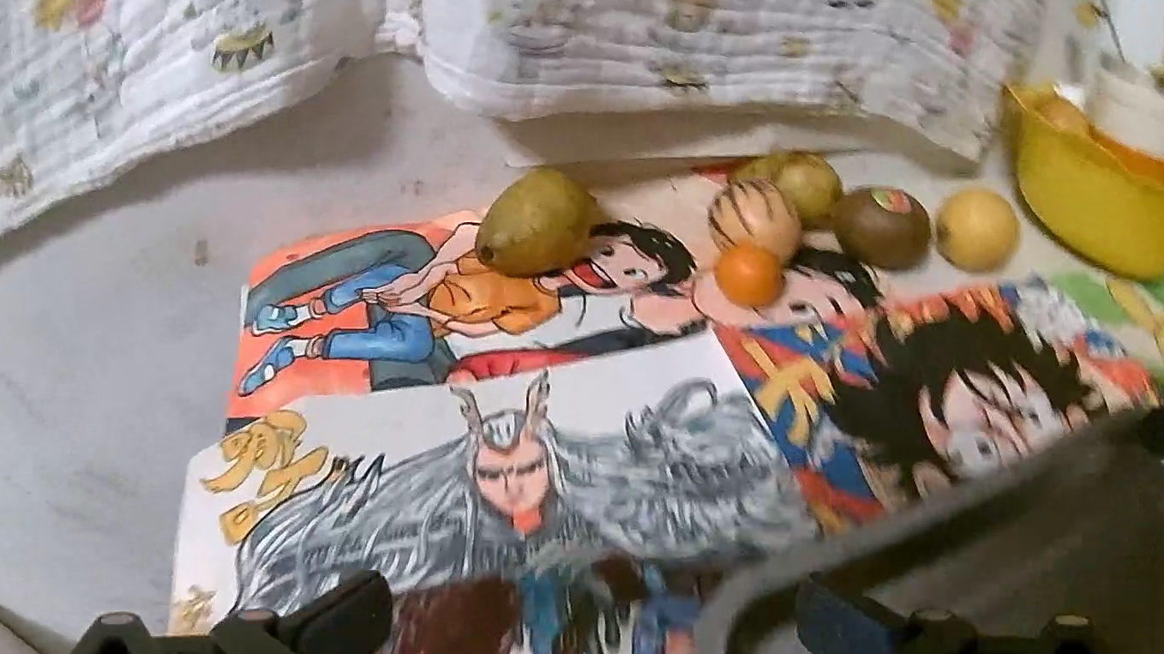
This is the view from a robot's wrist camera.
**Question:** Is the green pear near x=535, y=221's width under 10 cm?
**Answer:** Yes

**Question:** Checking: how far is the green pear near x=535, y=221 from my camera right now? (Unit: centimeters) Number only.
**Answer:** 32.3

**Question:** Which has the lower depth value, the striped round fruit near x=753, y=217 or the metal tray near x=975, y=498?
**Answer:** metal tray

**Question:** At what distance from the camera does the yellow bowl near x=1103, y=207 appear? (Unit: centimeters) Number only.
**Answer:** 32.6

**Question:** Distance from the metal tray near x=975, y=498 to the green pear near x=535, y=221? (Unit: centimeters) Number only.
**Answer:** 25.1

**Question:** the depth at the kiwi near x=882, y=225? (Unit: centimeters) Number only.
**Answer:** 33.2

